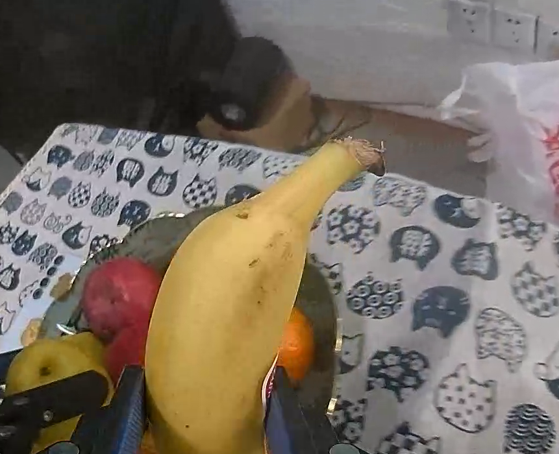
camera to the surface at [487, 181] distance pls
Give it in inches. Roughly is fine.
28 inches

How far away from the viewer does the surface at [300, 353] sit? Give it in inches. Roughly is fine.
9 inches

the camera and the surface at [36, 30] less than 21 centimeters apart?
no

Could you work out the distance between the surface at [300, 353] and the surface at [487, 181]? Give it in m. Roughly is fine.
0.64 meters

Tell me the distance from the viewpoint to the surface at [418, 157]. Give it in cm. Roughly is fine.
84 centimeters

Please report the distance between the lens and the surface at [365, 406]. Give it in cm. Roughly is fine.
22 centimeters

